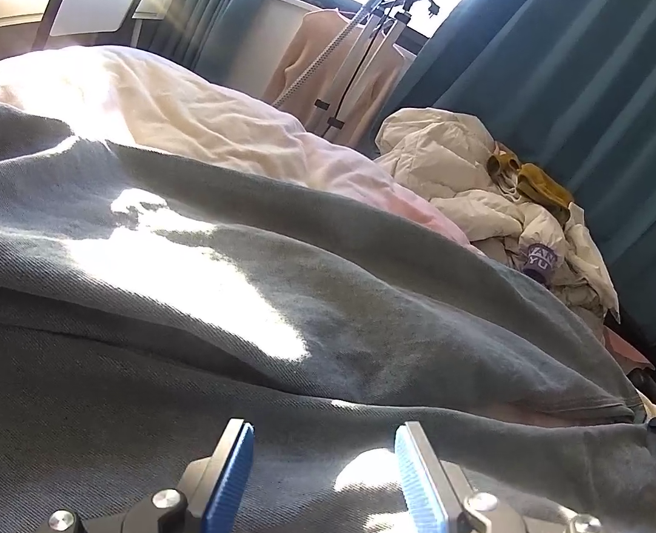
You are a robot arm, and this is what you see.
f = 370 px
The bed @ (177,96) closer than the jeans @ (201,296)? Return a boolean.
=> False
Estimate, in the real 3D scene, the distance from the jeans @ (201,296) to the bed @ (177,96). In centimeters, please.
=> 27.8
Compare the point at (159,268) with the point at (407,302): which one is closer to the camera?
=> point at (159,268)
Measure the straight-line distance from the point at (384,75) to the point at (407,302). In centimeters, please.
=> 118.6
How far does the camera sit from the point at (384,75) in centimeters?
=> 117.5
